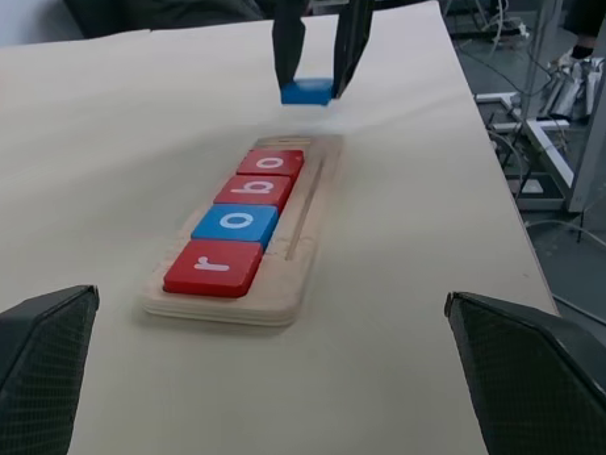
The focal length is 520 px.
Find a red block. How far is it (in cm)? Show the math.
Pixel: (260, 161)
Opposite edges: (242, 162), (303, 164)
Size in pixels = sqrt((303 - 242)**2 + (164 - 162)**2) = 61 px
Physical size ~ 3.0 cm
Distance from the camera = focal length * physical size / size in pixels = 520 * 3.0 / 61 = 25.6 cm
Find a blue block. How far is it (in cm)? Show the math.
Pixel: (238, 222)
Opposite edges: (204, 218), (274, 228)
Size in pixels = sqrt((274 - 204)**2 + (228 - 218)**2) = 71 px
Physical size ~ 3.0 cm
Distance from the camera = focal length * physical size / size in pixels = 520 * 3.0 / 71 = 22.0 cm
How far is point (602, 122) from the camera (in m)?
1.396
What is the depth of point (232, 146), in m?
0.301
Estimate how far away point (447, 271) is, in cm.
18.2
